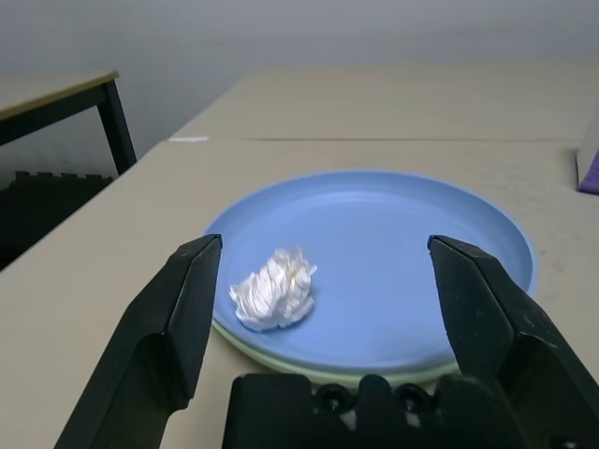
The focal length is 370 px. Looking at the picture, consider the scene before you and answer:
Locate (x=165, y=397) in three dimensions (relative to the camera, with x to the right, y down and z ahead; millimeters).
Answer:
(-30, 39, 81)

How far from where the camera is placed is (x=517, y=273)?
0.628 feet

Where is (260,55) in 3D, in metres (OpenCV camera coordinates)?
(-0.133, -0.568, 1.220)

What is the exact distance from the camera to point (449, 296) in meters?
0.11

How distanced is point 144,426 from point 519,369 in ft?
0.26

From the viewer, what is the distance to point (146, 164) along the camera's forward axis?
41.9 centimetres

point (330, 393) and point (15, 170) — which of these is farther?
point (15, 170)

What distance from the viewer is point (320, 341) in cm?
17.5

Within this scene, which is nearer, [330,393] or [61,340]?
[330,393]

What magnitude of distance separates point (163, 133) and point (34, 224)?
0.57m

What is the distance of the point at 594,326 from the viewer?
191 mm

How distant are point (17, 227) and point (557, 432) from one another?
4.812 ft

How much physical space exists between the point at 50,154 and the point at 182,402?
6.515 feet

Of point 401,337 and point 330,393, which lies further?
point 401,337

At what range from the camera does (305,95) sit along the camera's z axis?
0.67m

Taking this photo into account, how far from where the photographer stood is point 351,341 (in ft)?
0.58

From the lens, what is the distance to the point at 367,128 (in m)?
0.49
